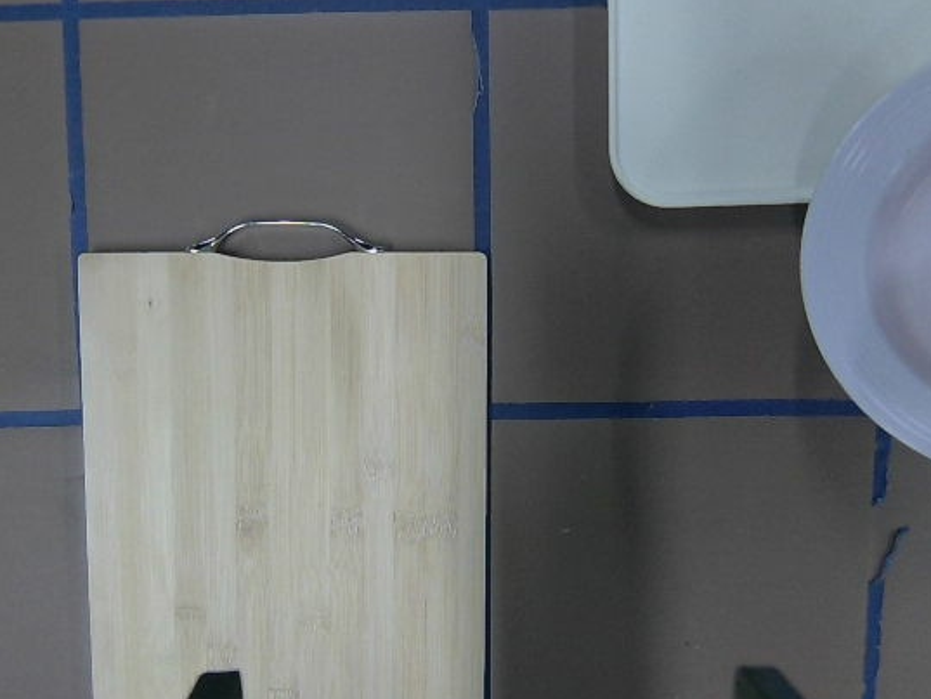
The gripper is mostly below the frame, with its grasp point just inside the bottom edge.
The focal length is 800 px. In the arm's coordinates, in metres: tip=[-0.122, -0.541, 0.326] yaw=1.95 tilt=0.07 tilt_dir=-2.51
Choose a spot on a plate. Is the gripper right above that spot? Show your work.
Plate: pixel (886, 224)
Going straight down, the gripper lands at: (453, 471)
Offset right in the image: about 0.229 m
Offset up in the image: about 0.132 m
Image right, in the arm's axes = (cos(yaw), sin(yaw)) = (cos(1.95), sin(1.95)) = (-0.370, 0.929)
Image up, in the arm's axes = (-sin(yaw), cos(yaw)) = (-0.929, -0.370)
Move = offset right * image right + offset up * image up = 0.229 * (-0.370, 0.929) + 0.132 * (-0.929, -0.370) = (-0.207, 0.164) m
Target = tip + move = (-0.122, -0.541) + (-0.207, 0.164) = (-0.329, -0.377) m
Length of the move = sqrt((-0.207)^2 + 0.164^2) = 0.264 m
Lined up (within 0.02 m)? 0.264 >= 0.02, so no
